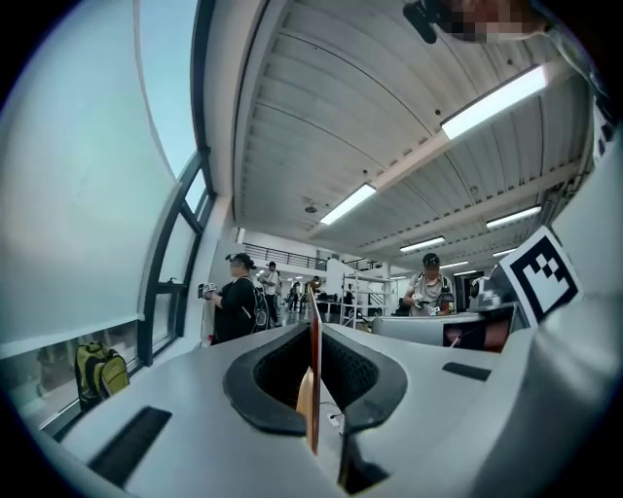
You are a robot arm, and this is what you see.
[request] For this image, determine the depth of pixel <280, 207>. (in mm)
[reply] 2942 mm
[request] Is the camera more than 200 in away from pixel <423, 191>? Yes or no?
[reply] no
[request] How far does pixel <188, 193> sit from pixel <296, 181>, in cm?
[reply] 152.0 cm
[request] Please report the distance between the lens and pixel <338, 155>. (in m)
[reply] 1.642 m
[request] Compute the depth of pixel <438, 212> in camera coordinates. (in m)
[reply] 2.383 m
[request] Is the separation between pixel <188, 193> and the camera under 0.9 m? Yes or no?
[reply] no
